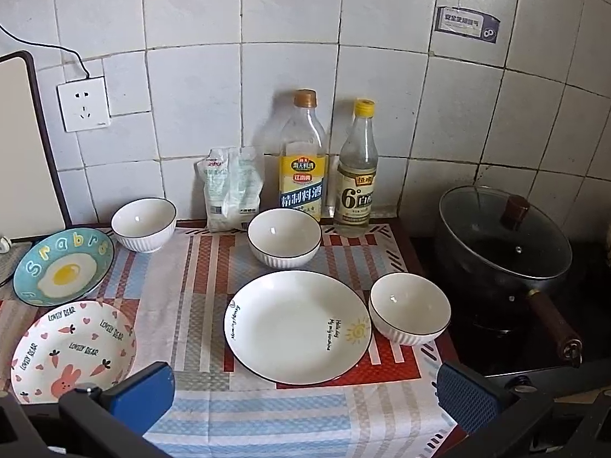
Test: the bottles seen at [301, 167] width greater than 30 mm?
Yes
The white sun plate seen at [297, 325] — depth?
The white sun plate seen at [297, 325] appears at a camera distance of 58.4 cm.
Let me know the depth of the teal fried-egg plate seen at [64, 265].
From where the picture was taken, the teal fried-egg plate seen at [64, 265] is about 64.6 cm away.
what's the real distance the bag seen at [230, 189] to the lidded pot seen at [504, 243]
distance from the bag seen at [230, 189] to the lidded pot seen at [504, 243] is roughly 47.0 cm
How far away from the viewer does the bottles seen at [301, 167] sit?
The camera is separated from the bottles seen at [301, 167] by 64.3 cm.
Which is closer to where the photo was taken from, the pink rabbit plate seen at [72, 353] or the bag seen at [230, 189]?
Comparing how far the pink rabbit plate seen at [72, 353] and the bag seen at [230, 189] are from the camera, the nearer is the pink rabbit plate.
